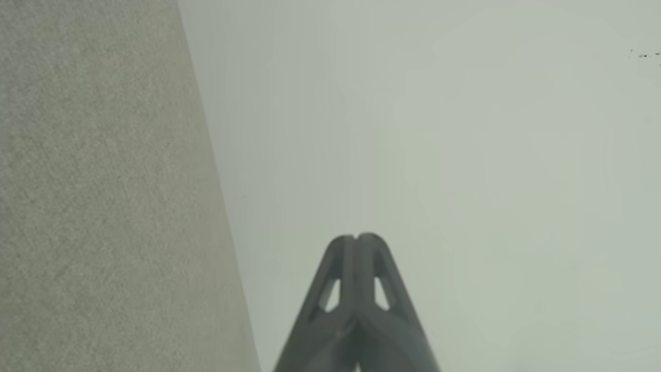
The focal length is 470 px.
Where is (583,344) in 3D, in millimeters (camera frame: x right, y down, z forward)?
(474, 298, 817)

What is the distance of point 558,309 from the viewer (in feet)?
2.55

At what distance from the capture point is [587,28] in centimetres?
54.2

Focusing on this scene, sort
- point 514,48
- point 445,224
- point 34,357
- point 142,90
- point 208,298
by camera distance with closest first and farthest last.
point 34,357, point 142,90, point 208,298, point 514,48, point 445,224

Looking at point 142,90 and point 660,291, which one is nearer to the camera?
point 142,90

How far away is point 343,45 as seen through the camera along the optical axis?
585 mm

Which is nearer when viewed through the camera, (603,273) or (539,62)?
(539,62)

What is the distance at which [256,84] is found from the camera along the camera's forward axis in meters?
0.62

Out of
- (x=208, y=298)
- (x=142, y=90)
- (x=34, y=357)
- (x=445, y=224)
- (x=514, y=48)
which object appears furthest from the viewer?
(x=445, y=224)

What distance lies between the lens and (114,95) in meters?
0.24

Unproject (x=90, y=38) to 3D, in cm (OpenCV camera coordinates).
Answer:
(-10.7, -6.6, 22.1)

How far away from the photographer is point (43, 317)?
0.623ft

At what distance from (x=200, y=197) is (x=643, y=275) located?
28.83 inches

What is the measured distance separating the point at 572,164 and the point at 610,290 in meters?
0.27

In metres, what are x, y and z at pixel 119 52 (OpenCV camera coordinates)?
(-0.104, -0.066, 0.244)

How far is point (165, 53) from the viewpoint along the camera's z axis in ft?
0.97

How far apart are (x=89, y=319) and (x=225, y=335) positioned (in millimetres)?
194

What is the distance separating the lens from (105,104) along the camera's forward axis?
0.757 ft

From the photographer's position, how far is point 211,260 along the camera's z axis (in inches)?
14.54

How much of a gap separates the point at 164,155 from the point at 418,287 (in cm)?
58.4

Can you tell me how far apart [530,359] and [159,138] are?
2.721 ft

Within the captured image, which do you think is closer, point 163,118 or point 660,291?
point 163,118

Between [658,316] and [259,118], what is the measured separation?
76.2cm
